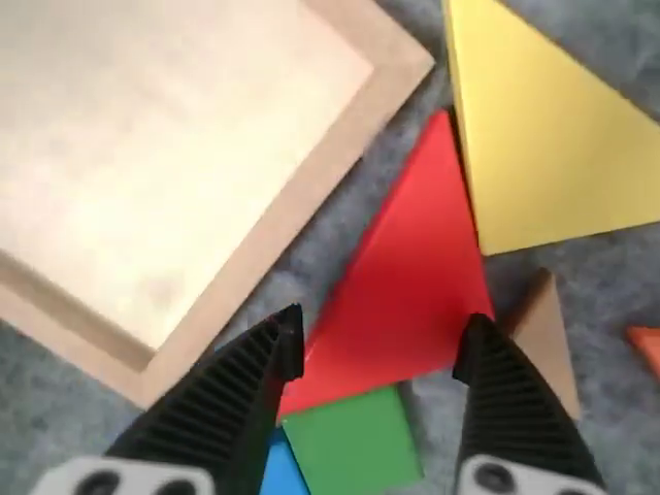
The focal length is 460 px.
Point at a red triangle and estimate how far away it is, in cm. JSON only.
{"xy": [393, 320], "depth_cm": 12.4}
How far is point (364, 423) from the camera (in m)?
0.134
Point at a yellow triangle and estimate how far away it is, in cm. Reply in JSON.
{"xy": [562, 154], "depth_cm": 11.3}
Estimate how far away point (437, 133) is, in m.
0.110
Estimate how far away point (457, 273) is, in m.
0.121
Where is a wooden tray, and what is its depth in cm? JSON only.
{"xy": [177, 134], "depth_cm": 11.9}
